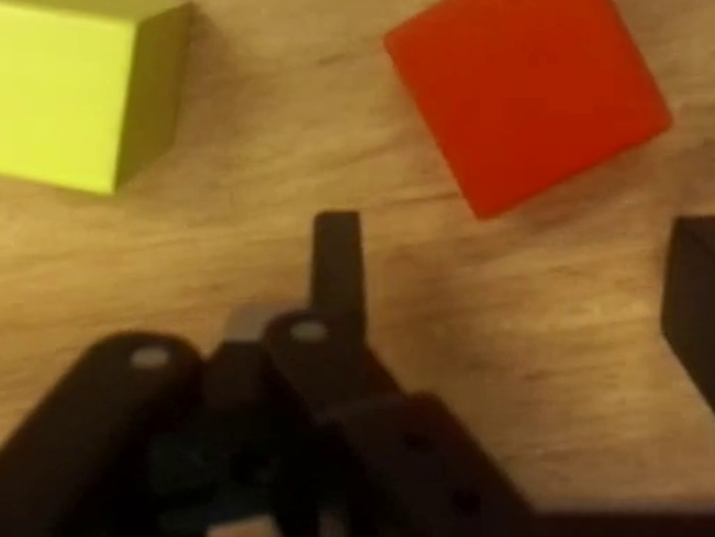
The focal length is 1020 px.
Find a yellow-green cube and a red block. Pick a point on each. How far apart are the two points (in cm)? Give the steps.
Yellow-green cube: pixel (60, 53), depth ≈ 16.4 cm
Red block: pixel (520, 65), depth ≈ 15.0 cm
Offset in the image plane ≈ 7.1 cm
Depth offset = 16.4 - 15.0 = 1.4 cm
Total distance = sqrt(offset in the image plane^2 + depth offset^2) = sqrt(7.1^2 + 1.4^2) = 7.2 cm
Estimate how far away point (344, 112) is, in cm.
18.6
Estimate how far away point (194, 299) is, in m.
0.19
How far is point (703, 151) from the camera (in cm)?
17.6
